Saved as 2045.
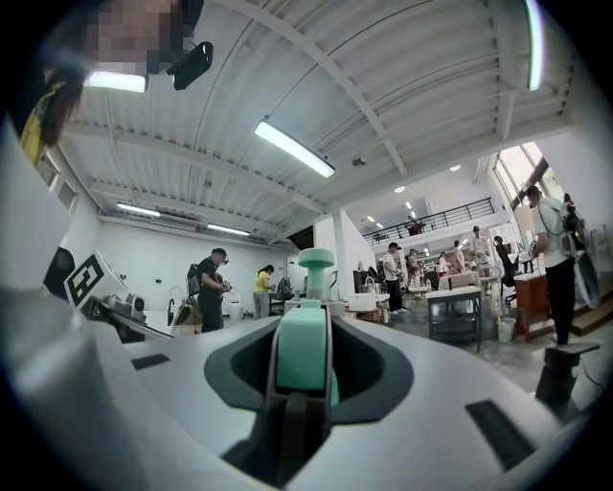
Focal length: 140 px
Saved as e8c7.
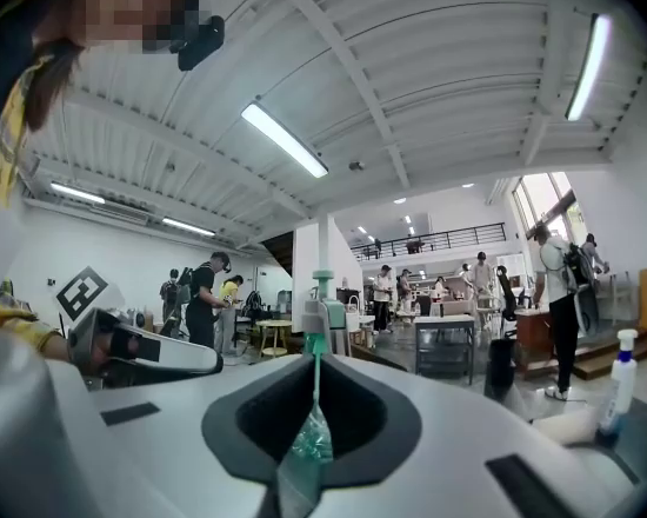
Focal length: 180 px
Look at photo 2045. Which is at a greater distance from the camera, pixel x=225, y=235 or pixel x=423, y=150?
Pixel x=225, y=235
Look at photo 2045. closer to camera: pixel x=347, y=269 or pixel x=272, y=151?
Pixel x=272, y=151
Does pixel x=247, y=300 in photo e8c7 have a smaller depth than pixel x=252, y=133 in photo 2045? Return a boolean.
False
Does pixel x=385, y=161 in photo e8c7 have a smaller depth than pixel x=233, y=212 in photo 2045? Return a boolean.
True
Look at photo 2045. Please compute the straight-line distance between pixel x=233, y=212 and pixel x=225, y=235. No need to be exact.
5 feet
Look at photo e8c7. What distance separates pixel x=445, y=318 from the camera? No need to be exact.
6 feet
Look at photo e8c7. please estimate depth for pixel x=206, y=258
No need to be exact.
15 feet
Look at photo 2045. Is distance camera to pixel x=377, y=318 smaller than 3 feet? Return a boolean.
False
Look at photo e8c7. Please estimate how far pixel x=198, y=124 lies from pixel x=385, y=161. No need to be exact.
8 feet
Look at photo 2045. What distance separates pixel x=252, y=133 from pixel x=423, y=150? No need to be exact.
9 feet
